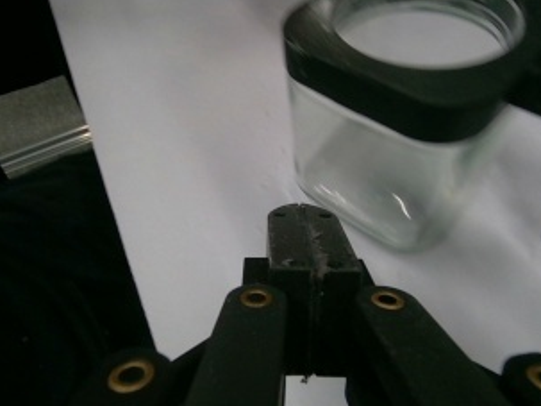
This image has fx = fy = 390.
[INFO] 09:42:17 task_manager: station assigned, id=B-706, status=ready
<question>Report the depth value at point (x=74, y=186). [cm]</question>
<answer>31.6</answer>
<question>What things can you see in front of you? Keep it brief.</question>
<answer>Black gripper, clear container with black rim, white surface, grey object at the left edge</answer>
<question>Would you say the jar at (x=391, y=106) lies more than 5 cm from where the camera is? Return a boolean.</question>
<answer>True</answer>
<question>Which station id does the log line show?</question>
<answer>B-706</answer>
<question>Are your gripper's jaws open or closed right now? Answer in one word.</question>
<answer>Closed</answer>
<question>need distance point (x=457, y=151) to the jar at (x=391, y=106)
[cm]</question>
<answer>10.4</answer>
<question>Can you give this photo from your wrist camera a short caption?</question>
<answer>A closed black gripper points toward a clear glass container with a black rim on a white surface.</answer>
